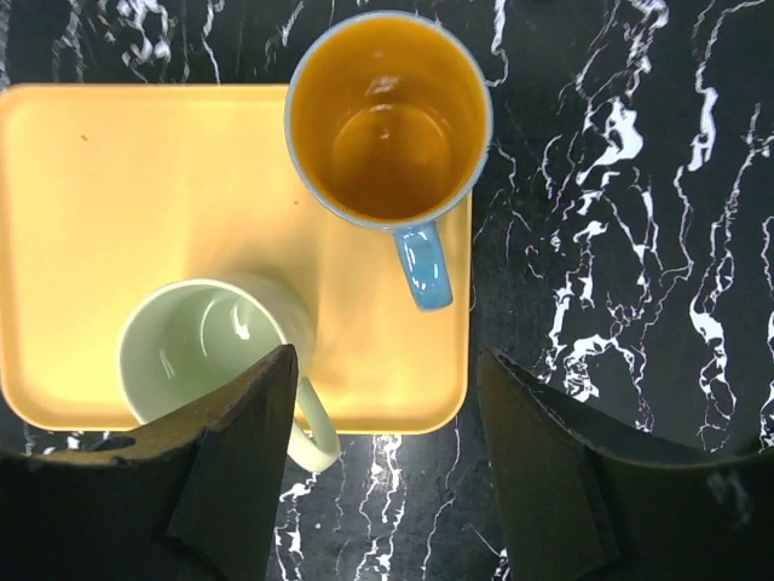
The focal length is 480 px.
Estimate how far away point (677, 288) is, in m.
0.32
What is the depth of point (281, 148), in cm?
30.3
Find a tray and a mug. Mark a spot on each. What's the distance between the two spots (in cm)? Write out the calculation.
Tray: at (138, 188), depth ≈ 30.6 cm
Mug: at (388, 105), depth ≈ 29.0 cm
Gap in the image plane ≈ 16.9 cm
Depth gap = 30.6 − 29.0 = 1.6 cm
Distance = √(gap in the image plane² + depth gap²) = √(16.9² + 1.6²) = 17.0 cm
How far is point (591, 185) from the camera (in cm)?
30.8
